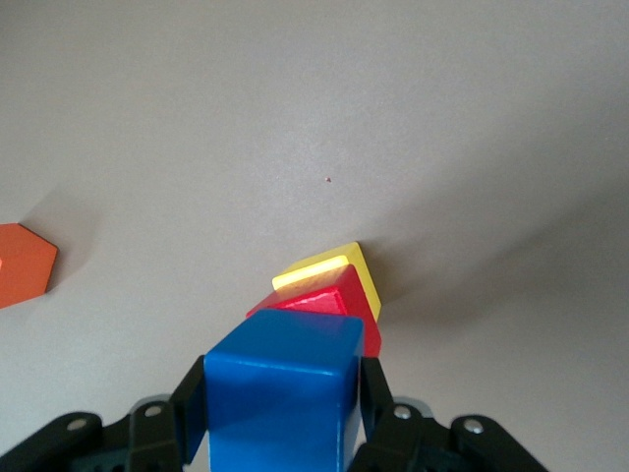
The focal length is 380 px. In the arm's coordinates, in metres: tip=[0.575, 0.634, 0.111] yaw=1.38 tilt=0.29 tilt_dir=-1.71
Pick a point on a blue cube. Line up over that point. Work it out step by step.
Blue cube: at (279, 392)
Spot straight below the gripper: (291, 376)
Offset right in the picture ≈ 0.008 m (as if seen from straight overhead; perspective puts the point's pixel left of the landing spot)
Offset up in the picture ≈ 0.013 m (as if seen from straight overhead; perspective puts the point's pixel below the landing spot)
Picture right, in the arm's axes = (cos(yaw), sin(yaw)) = (cos(1.38), sin(1.38)) = (0.190, 0.982)
Picture up, in the arm's axes = (-sin(yaw), cos(yaw)) = (-0.982, 0.190)
Move = offset right × picture right + offset up × picture up = 0.008 × (0.190, 0.982) + 0.013 × (-0.982, 0.190) = (-0.011, 0.010) m
Goal = tip + move = (0.575, 0.634) + (-0.011, 0.010) = (0.564, 0.644) m
Length of the move = √((-0.011)² + 0.010²) = 0.015 m
Lined up before moving (within 0.02 m)? 0.015 < 0.02, so yes
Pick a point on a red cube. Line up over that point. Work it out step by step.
Red cube: at (329, 301)
Spot straight below the gripper: (291, 376)
Offset right in the picture ≈ 0.013 m
Offset up in the picture ≈ 0.029 m
Picture right, in the arm's axes = (cos(yaw), sin(yaw)) = (cos(1.38), sin(1.38)) = (0.190, 0.982)
Picture up, in the arm's axes = (-sin(yaw), cos(yaw)) = (-0.982, 0.190)
Move = offset right × picture right + offset up × picture up = 0.013 × (0.190, 0.982) + 0.029 × (-0.982, 0.190) = (-0.026, 0.018) m
Goal = tip + move = (0.575, 0.634) + (-0.026, 0.018) = (0.549, 0.652) m
Length of the move = √((-0.026)² + 0.018²) = 0.032 m
Lined up before moving (within 0.02 m)? 0.032 ≥ 0.02, so no
